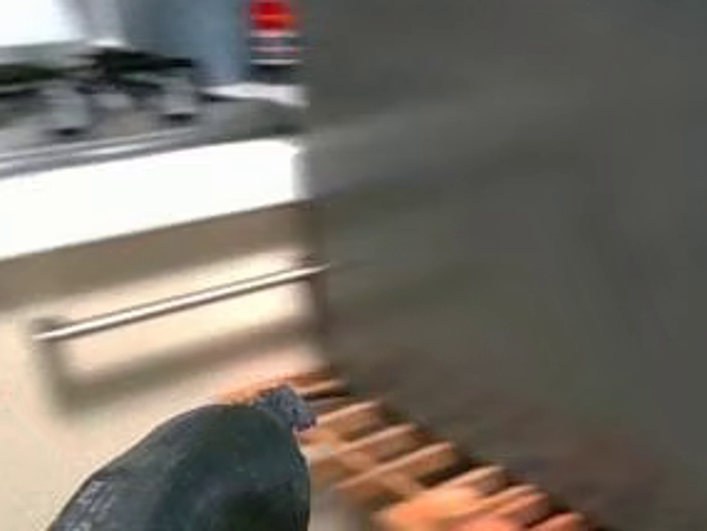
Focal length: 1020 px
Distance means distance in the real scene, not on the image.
Tell me how far it is between the point at (261, 264) and the point at (246, 455).
61.9 centimeters
Estimate the distance from the camera to the point at (246, 455).
8.6 centimeters
What depth does the camera see the point at (355, 356) at?
67.8 centimeters
Is the point at (8, 393) nearer to the point the photo was taken from than the point at (202, 50)?
Yes
What depth would a depth sensor at the camera report for the point at (244, 241)?
69.3 centimeters
Straight-line distance, the point at (244, 241) to the point at (355, 356)?
10.6 centimeters
how far apart the point at (298, 232) and the point at (8, 393)
20.6 centimeters
What's the distance to the point at (261, 264) from the camera position?
70.3 centimeters
